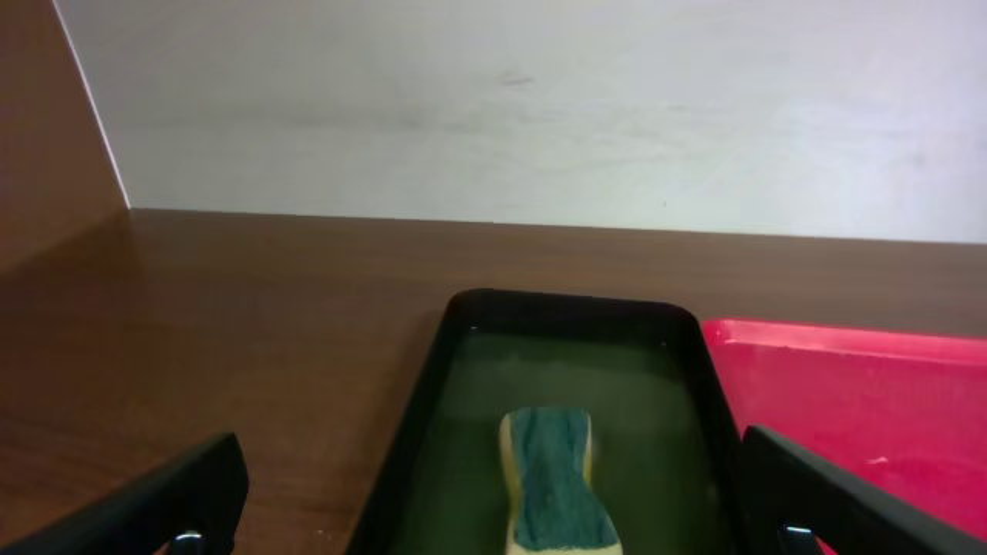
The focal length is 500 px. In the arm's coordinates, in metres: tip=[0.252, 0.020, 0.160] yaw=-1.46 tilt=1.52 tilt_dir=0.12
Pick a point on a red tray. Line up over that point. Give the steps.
Red tray: pixel (872, 393)
Going straight down, the gripper lands: below the picture
Offset right in the picture: about 0.271 m
Offset up in the picture: about 0.206 m
Picture right, in the arm's axes = (cos(yaw), sin(yaw)) = (cos(-1.46), sin(-1.46)) = (0.111, -0.994)
Picture up, in the arm's axes = (-sin(yaw), cos(yaw)) = (0.994, 0.111)
Move = offset right * picture right + offset up * picture up = 0.271 * (0.111, -0.994) + 0.206 * (0.994, 0.111) = (0.235, -0.247) m
New position = tip + move = (0.252, 0.020) + (0.235, -0.247) = (0.487, -0.227) m
Length of the move = sqrt(0.235^2 + (-0.247)^2) = 0.341 m
Lined up before moving (within 0.02 m)? 0.341 >= 0.02, so no
